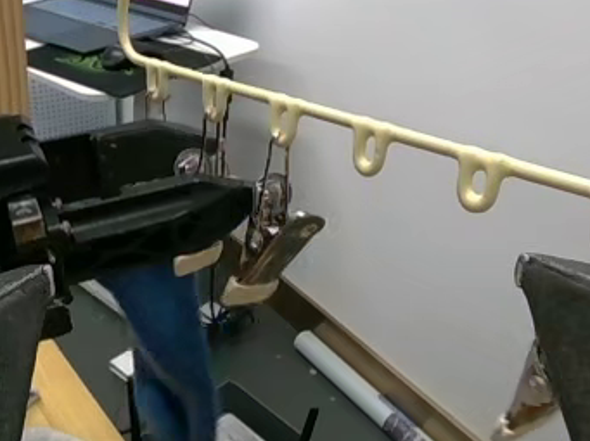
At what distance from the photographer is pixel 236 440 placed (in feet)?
3.745

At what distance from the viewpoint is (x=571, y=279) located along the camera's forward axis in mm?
98

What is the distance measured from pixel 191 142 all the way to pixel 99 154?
0.033 m

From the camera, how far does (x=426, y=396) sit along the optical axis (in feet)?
4.008

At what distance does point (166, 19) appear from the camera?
3.904ft

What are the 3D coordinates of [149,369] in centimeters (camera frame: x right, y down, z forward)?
(-5.3, 5.4, 24.3)

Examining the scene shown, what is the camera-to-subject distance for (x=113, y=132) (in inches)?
9.22

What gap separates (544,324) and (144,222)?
127 millimetres

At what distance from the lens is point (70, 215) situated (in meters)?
0.198

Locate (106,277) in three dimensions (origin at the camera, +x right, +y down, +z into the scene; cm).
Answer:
(-6.0, 1.8, 21.2)

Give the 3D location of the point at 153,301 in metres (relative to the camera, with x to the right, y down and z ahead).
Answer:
(-0.047, 0.027, 0.220)

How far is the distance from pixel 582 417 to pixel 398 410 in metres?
1.217

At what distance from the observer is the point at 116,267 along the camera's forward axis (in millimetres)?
201

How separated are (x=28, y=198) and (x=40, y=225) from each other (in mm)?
10

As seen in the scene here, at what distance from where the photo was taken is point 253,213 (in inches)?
8.77

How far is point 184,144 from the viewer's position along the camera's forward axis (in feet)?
0.798
